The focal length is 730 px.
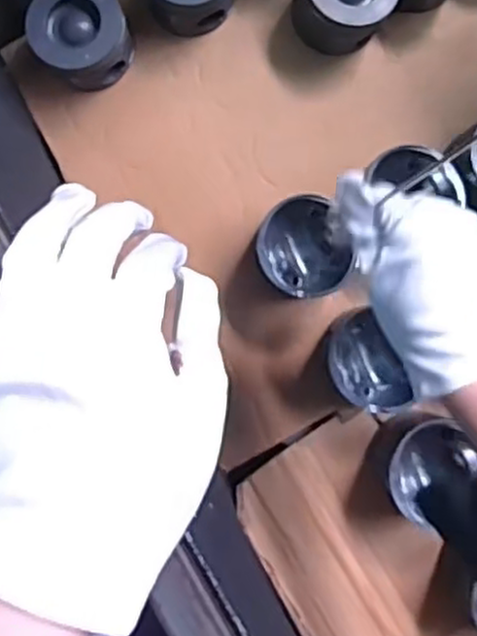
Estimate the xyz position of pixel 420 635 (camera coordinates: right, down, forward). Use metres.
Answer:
(0.152, 0.259, 0.685)

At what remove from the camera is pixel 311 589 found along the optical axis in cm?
67.2

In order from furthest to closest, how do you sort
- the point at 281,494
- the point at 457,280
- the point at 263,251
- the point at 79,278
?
the point at 281,494
the point at 263,251
the point at 457,280
the point at 79,278

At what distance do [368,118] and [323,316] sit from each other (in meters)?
0.190

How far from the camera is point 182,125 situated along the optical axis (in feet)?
2.194

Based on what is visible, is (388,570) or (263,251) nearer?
(263,251)

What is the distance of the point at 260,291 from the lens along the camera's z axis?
67.0 cm

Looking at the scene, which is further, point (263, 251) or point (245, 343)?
point (245, 343)

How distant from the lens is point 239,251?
0.667m

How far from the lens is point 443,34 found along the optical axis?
683mm

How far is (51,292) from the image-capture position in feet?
0.921

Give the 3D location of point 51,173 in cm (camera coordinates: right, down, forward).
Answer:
(-17.1, -13.4, 65.2)

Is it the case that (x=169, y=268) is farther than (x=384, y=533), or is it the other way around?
(x=384, y=533)

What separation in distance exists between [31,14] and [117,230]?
1.286ft

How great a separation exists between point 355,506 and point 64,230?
46.1cm

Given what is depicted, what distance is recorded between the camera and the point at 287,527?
2.207ft

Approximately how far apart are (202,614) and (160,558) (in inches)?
1.30

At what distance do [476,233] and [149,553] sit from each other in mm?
298

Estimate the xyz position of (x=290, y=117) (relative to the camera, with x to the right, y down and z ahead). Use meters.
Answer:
(0.049, -0.190, 0.666)

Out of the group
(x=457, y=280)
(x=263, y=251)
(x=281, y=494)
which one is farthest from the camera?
(x=281, y=494)

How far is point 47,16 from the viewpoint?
1.966 feet

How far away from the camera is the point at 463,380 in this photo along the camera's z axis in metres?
0.428

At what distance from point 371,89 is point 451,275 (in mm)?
298
